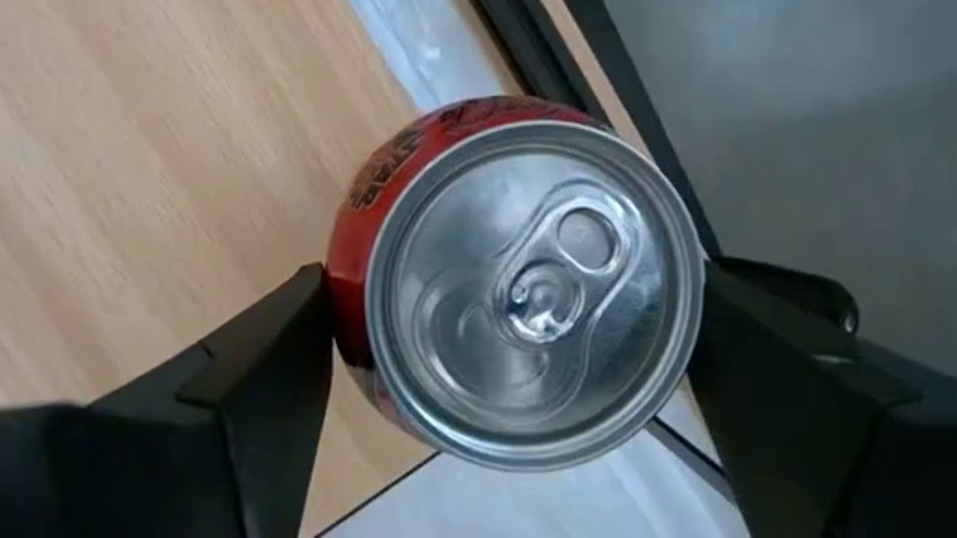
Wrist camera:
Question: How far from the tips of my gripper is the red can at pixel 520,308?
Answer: 14 mm

